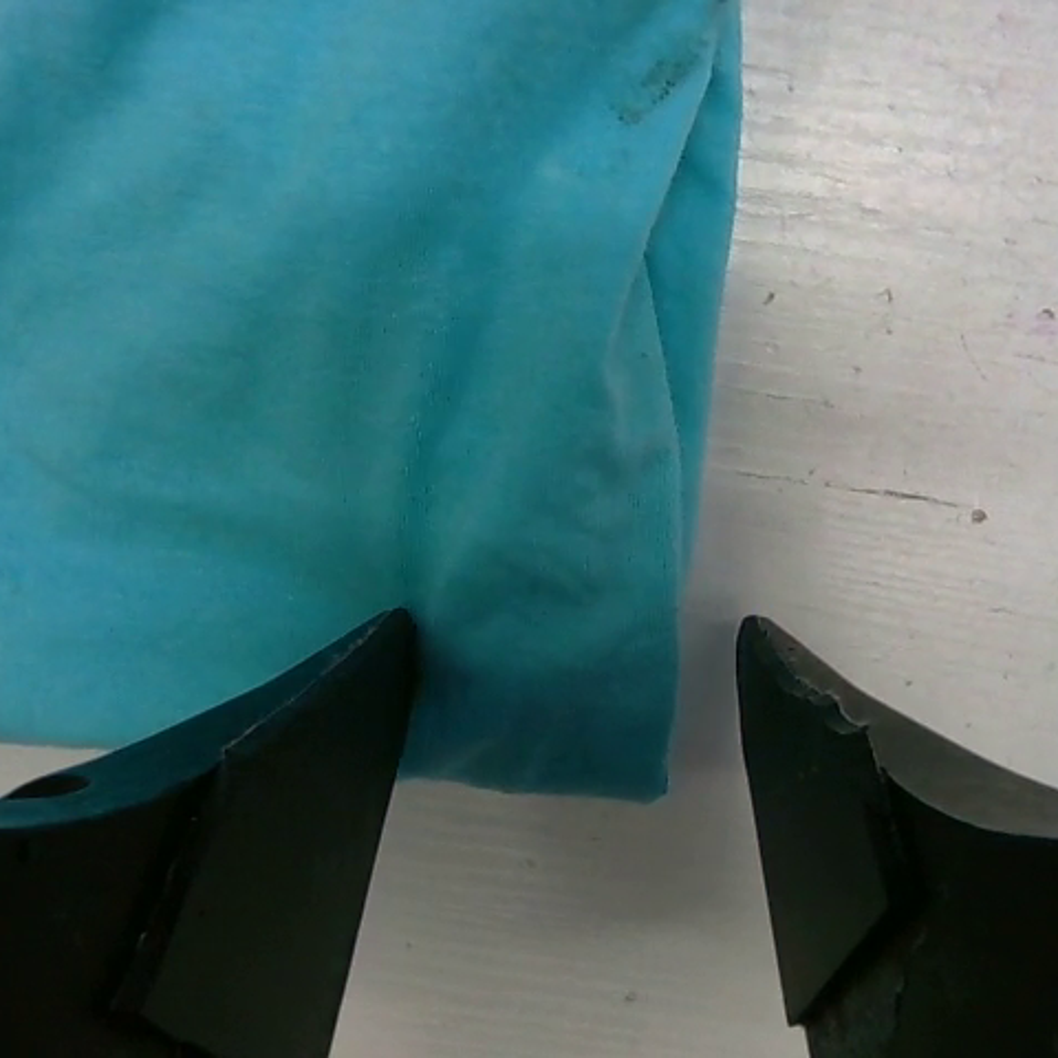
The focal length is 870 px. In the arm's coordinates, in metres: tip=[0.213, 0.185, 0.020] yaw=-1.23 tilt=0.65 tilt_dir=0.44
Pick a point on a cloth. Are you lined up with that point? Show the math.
Cloth: at (314, 303)
Spot straight below the gripper: (574, 638)
Error right in the picture: about -0.042 m
Error up in the picture: about 0.056 m
Picture right, in the arm's axes = (cos(yaw), sin(yaw)) = (cos(-1.23), sin(-1.23)) = (0.334, -0.942)
Picture up, in the arm's axes = (-sin(yaw), cos(yaw)) = (0.942, 0.334)
Move = error right * picture right + error up * picture up = -0.042 * (0.334, -0.942) + 0.056 * (0.942, 0.334) = (0.039, 0.058) m
Goal = tip + move = (0.213, 0.185) + (0.039, 0.058) = (0.252, 0.243) m
Distance to move = sqrt(0.039^2 + 0.058^2) = 0.070 m
Lined up (within 0.02 m)? 0.070 >= 0.02, so no
